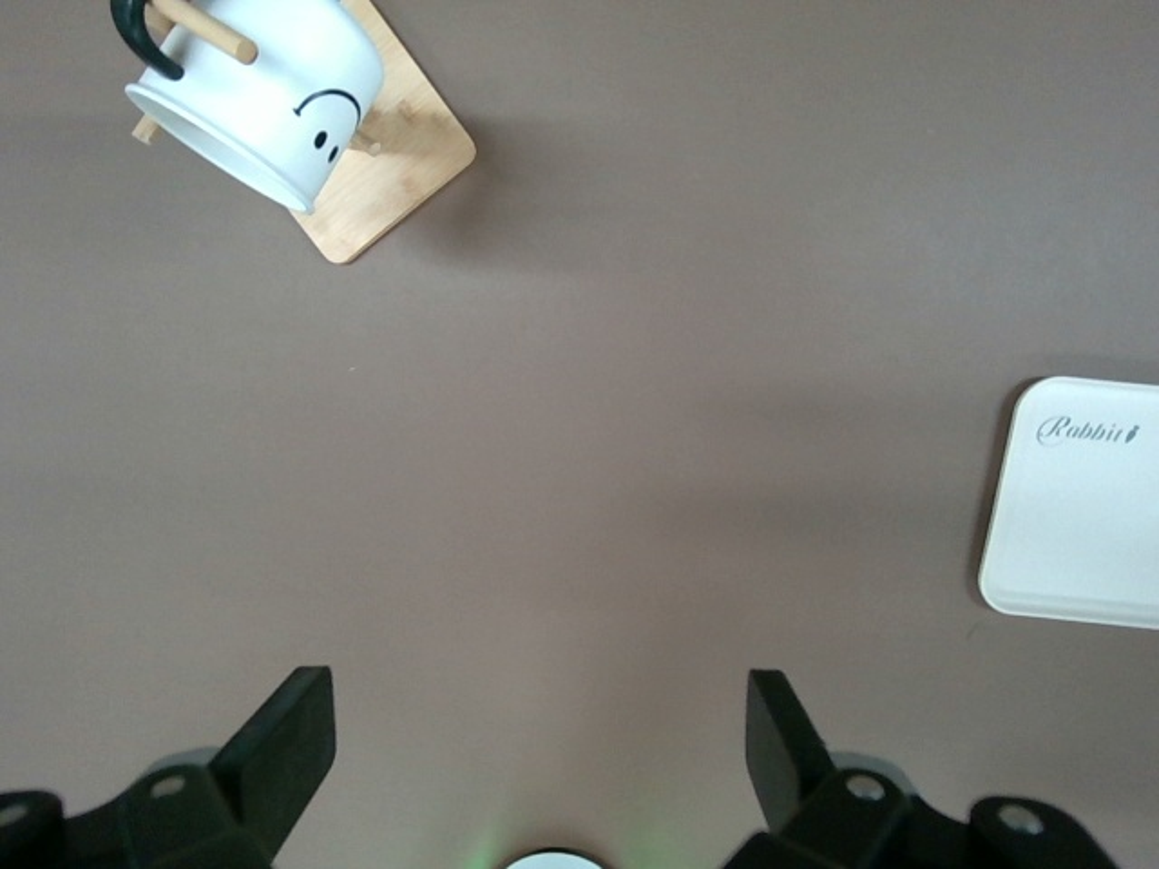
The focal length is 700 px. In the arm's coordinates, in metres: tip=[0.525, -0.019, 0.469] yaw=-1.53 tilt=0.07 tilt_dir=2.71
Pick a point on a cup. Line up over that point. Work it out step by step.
Cup: at (265, 109)
Spot straight below the gripper: (591, 430)
Gap right in the picture ≈ -0.137 m
Gap up in the picture ≈ 0.192 m
Picture right, in the arm's axes = (cos(yaw), sin(yaw)) = (cos(-1.53), sin(-1.53)) = (0.041, -0.999)
Picture up, in the arm's axes = (-sin(yaw), cos(yaw)) = (0.999, 0.041)
Move = gap right · picture right + gap up · picture up = -0.137 · (0.041, -0.999) + 0.192 · (0.999, 0.041) = (0.186, 0.145) m
New position = tip + move = (0.525, -0.019) + (0.186, 0.145) = (0.711, 0.126) m
Length of the move = √(0.186² + 0.145²) = 0.236 m
Lined up before moving (within 0.02 m)? 0.236 ≥ 0.02, so no
